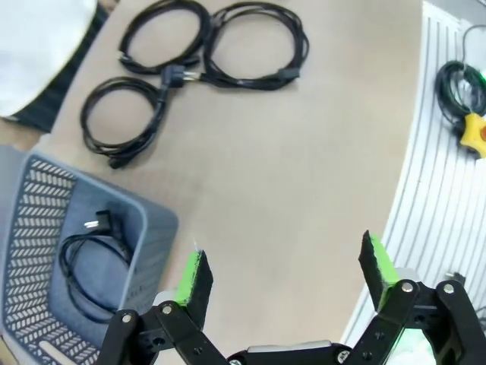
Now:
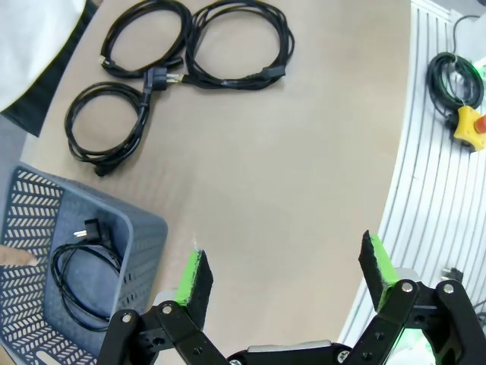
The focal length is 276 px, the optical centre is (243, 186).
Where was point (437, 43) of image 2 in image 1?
[446, 52]
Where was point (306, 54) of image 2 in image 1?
[320, 57]
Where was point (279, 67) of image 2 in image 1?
[293, 69]
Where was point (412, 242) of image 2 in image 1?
[417, 246]
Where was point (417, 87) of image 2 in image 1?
[426, 94]
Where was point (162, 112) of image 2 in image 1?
[178, 108]
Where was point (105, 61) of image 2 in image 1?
[122, 57]
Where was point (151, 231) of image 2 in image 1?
[164, 223]
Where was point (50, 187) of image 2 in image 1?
[63, 177]
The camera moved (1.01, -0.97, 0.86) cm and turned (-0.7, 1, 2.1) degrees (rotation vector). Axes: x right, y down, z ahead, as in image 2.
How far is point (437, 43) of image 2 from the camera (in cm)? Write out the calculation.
Same point in image 1: (446, 52)
Lens distortion: too large to triangulate
Depth by eye ≈ 48.2 cm
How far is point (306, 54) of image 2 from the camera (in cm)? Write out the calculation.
Same point in image 1: (320, 57)
Lens distortion: too large to triangulate
Depth by eye ≈ 38.1 cm
